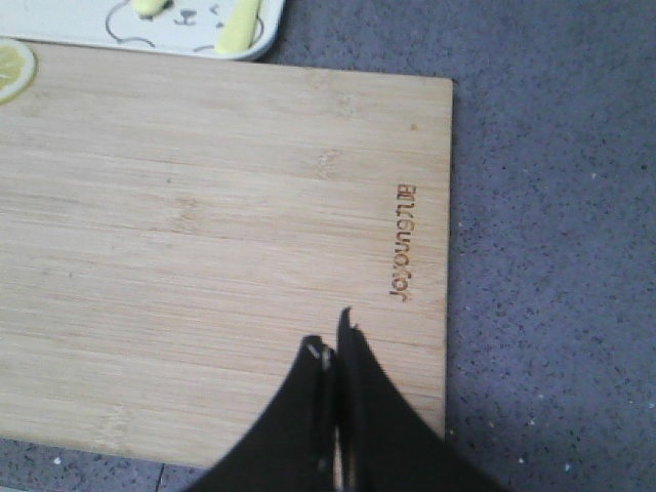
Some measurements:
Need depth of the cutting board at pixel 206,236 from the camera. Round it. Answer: Roughly 27 cm.
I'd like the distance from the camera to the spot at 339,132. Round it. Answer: Roughly 30 cm.
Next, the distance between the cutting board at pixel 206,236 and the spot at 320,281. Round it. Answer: Roughly 7 cm.
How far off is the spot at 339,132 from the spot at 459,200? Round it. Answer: Roughly 8 cm.
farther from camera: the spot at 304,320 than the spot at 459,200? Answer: No.
